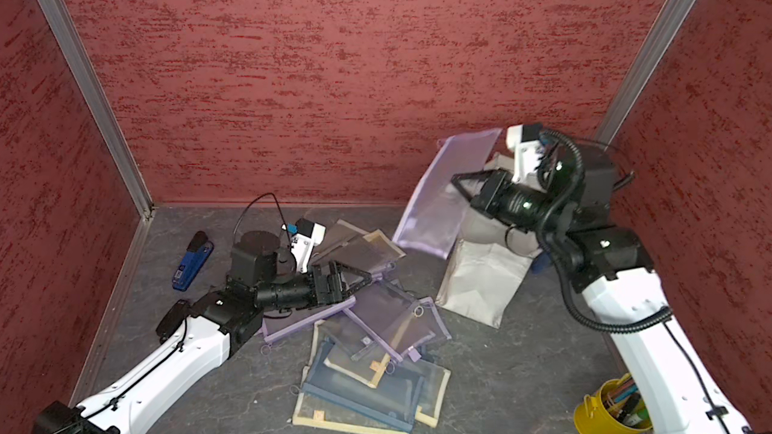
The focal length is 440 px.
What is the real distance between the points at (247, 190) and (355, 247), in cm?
36.3
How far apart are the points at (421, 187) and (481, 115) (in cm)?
40.7
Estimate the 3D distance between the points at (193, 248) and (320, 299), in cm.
53.7
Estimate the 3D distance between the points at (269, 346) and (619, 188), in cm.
70.8
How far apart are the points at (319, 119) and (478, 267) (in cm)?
50.2
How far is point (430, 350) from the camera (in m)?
0.957
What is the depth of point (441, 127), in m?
1.059
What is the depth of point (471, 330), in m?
0.995
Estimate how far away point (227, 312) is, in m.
0.589
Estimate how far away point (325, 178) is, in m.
1.181
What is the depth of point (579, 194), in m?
0.505
